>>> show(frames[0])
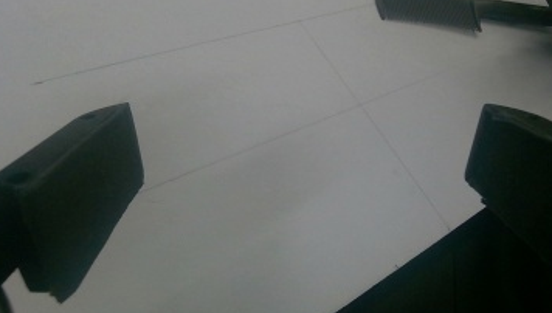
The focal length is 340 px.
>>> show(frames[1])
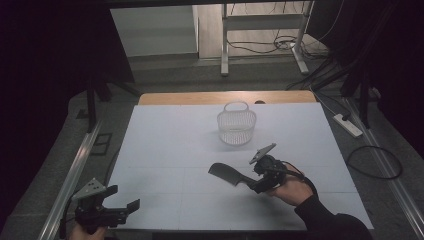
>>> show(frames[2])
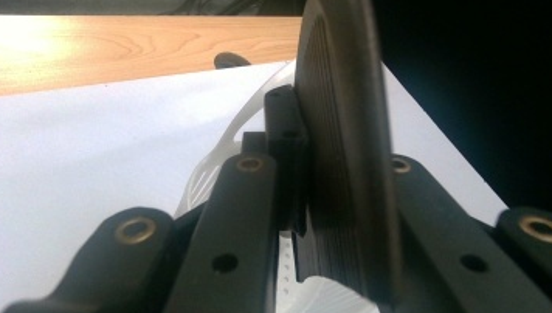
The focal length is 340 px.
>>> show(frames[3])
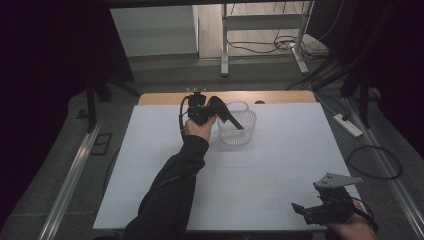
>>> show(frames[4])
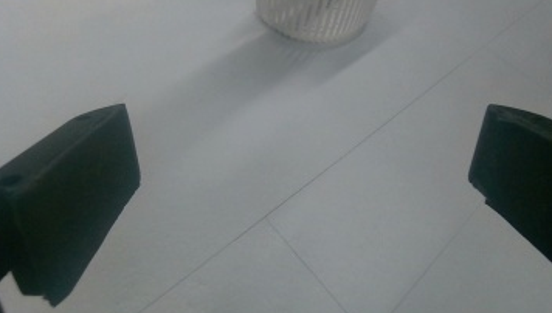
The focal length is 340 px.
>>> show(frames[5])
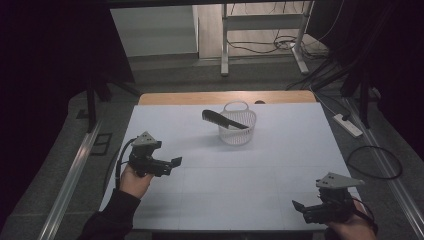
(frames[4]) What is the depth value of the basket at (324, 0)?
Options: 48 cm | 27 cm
27 cm
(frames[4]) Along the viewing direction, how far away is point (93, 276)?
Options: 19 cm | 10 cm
19 cm
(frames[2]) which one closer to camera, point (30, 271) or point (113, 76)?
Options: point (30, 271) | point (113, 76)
point (30, 271)
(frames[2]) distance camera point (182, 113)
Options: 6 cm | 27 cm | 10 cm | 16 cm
27 cm
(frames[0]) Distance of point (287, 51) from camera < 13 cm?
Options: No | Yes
No
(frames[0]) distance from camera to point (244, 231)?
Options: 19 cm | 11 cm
19 cm
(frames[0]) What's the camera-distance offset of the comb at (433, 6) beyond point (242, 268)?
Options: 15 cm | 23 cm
15 cm
